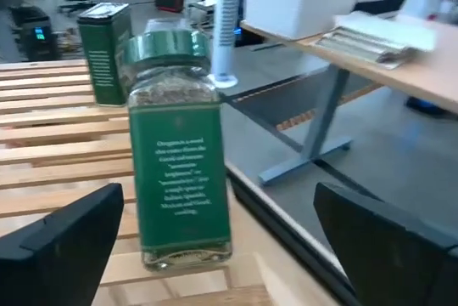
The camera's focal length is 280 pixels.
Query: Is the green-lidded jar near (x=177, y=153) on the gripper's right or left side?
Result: Left.
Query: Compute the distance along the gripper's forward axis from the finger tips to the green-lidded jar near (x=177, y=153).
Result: 18 mm.
